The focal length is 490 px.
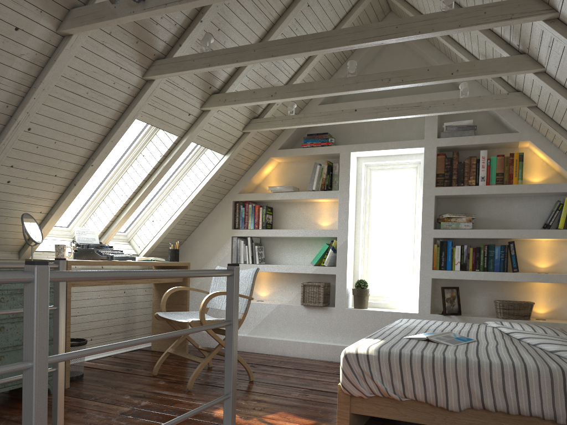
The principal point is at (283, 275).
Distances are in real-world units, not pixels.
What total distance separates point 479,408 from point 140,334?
327 centimetres

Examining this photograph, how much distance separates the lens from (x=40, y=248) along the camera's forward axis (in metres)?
3.49

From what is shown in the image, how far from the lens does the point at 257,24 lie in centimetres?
309

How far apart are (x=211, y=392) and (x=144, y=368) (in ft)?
2.77

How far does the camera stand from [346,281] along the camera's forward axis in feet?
13.6

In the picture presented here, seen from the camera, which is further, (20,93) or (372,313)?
(372,313)

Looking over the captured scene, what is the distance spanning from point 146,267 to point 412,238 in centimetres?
243

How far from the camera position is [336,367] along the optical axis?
388 centimetres

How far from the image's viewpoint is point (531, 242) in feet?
12.3

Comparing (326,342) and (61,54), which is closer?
(61,54)

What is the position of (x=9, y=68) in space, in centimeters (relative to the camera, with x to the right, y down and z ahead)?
(-127, -96, 226)

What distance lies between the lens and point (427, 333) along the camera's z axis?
2.60 meters

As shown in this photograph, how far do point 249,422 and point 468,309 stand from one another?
2.26 m

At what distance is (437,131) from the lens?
12.6 ft

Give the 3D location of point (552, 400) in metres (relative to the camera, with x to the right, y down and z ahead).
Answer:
(1.04, 0.48, 1.88)

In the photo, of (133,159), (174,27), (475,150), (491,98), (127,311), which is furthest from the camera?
(127,311)

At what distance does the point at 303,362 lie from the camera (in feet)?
13.4

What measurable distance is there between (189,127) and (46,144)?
1.02 meters

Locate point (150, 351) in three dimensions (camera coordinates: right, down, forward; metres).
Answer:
(-1.18, 0.68, 4.34)

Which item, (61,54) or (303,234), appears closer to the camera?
(61,54)

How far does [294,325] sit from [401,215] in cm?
136

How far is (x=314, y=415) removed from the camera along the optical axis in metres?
2.66

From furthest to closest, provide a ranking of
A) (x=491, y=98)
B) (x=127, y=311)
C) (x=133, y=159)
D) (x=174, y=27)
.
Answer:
(x=127, y=311), (x=133, y=159), (x=491, y=98), (x=174, y=27)
